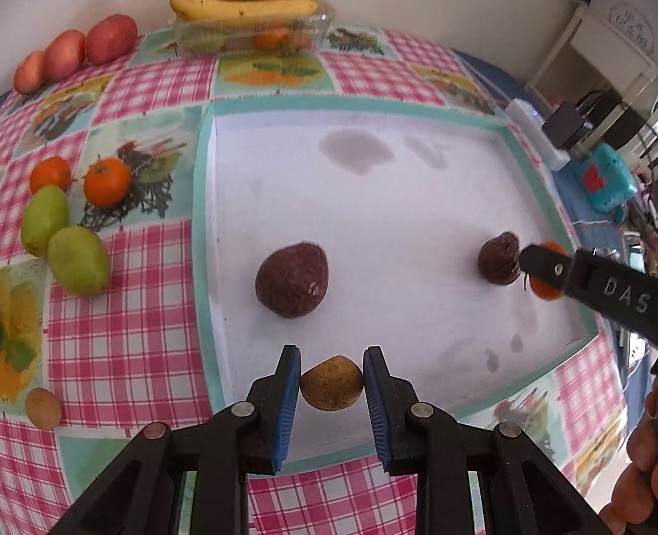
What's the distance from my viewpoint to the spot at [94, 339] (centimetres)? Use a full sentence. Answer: The camera is separated from the spot at [94, 339] by 13.1 centimetres.
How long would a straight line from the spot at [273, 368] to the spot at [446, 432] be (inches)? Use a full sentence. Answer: The straight-line distance between the spot at [273, 368] and the spot at [446, 432] is 4.1 inches.
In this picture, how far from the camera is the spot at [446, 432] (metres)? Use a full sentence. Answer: Measured from the camera, the spot at [446, 432] is 0.063 metres away.
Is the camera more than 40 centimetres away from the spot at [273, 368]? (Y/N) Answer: N
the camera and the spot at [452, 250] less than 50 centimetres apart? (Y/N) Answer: Y
